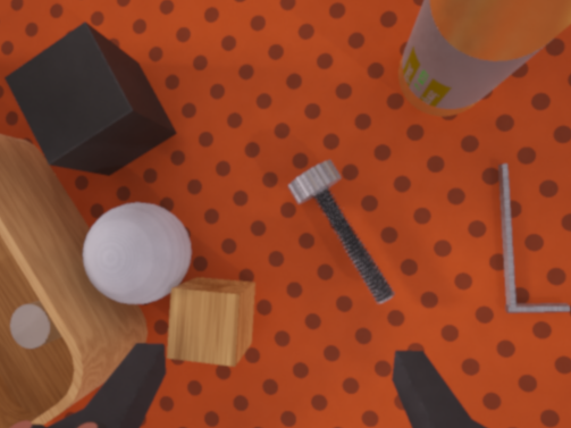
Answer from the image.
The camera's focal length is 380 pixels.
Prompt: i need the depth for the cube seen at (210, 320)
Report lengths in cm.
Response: 19.9 cm

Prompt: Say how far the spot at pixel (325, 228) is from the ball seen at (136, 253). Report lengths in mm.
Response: 106 mm

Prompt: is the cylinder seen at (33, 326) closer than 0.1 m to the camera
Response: no

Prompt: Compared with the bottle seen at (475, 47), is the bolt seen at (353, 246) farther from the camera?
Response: yes

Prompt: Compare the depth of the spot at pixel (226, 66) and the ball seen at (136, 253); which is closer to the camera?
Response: the ball seen at (136, 253)

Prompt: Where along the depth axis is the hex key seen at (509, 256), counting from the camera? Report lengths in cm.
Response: 21.0 cm

